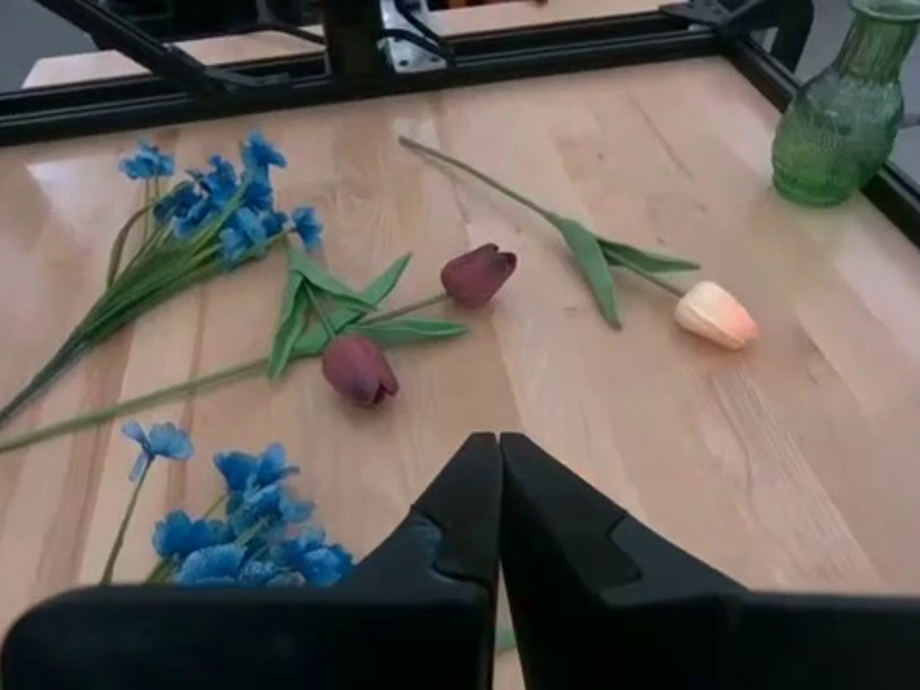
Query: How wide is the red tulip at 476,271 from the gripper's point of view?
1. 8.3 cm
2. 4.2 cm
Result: 2.
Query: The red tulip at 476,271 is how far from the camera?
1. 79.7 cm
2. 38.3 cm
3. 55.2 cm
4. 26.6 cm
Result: 2.
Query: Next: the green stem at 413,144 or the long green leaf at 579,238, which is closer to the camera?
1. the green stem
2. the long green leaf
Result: 2.
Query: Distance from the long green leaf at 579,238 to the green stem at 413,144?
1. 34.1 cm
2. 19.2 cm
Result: 2.
